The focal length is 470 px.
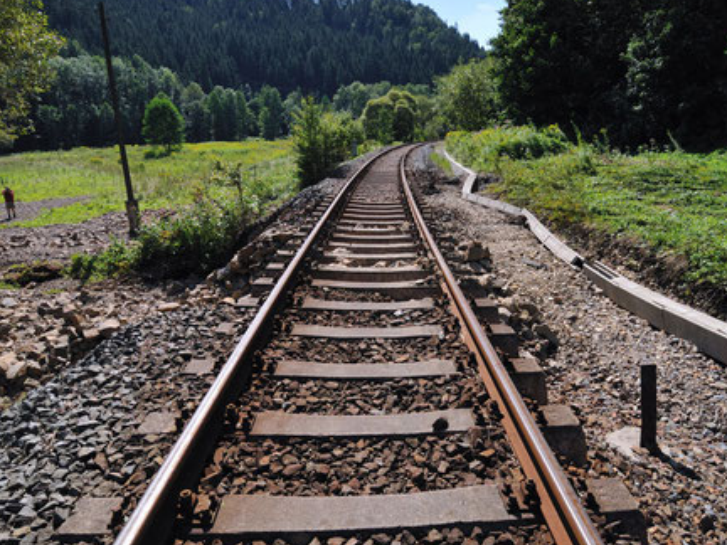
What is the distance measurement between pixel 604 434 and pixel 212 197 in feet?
29.6

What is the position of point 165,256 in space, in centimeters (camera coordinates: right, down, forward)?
(-348, -30, 862)

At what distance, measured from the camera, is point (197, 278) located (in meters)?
8.10

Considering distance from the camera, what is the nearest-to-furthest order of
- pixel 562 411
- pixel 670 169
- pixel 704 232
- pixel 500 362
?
pixel 562 411 → pixel 500 362 → pixel 704 232 → pixel 670 169

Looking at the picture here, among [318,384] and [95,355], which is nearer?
[318,384]

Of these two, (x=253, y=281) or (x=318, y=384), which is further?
(x=253, y=281)

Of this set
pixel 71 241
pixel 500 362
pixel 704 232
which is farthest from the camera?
pixel 71 241

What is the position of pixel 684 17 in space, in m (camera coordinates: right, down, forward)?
(11.13, -8.86, 15.39)

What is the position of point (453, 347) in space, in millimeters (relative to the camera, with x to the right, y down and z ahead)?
(697, 572, 3612)

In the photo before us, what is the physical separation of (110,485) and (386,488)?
1.37 meters

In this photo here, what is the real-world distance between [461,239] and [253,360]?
14.6 ft

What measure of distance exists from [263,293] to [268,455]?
232cm

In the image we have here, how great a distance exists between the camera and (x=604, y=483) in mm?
2112

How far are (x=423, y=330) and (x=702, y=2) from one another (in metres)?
19.0

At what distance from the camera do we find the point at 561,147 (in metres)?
15.1

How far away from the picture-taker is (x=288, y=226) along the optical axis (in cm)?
812

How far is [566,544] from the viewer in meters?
1.82

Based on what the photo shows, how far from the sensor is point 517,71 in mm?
21451

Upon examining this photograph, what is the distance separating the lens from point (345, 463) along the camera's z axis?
98.6 inches

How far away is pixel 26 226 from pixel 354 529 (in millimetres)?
17661

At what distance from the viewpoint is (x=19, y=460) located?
2824 mm

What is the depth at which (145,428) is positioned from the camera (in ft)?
9.19

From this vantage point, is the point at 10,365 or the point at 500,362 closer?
the point at 500,362
